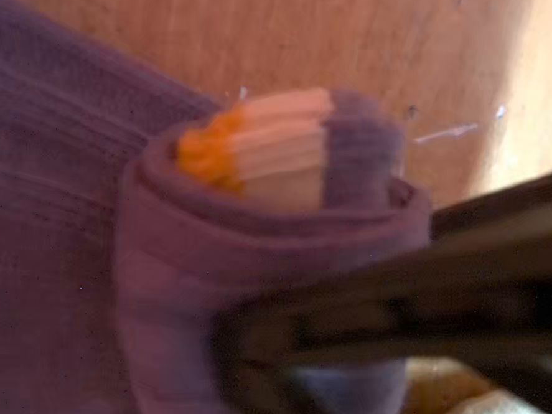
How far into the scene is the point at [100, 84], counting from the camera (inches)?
3.0 in
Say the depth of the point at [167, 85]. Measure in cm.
8.1 cm
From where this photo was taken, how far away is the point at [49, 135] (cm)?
7.6 cm
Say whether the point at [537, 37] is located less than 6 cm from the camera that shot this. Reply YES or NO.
NO
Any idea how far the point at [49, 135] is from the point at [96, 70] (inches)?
0.5 in
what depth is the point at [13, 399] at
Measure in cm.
8.2 cm
